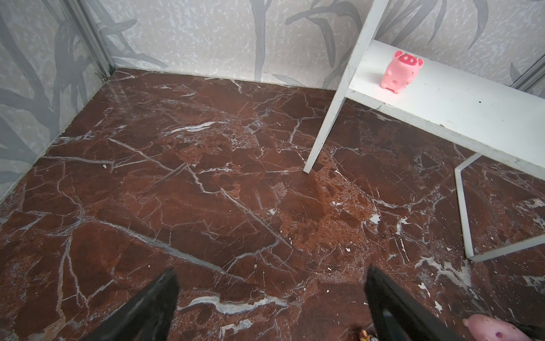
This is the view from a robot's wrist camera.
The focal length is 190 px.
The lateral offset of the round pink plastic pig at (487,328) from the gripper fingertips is 24.0 centimeters to the right.
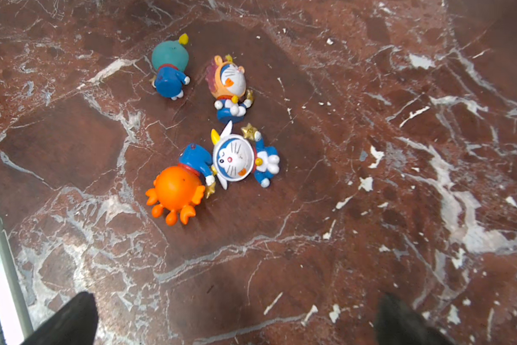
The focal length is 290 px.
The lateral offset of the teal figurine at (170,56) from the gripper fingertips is 4.6 centimeters to the left.
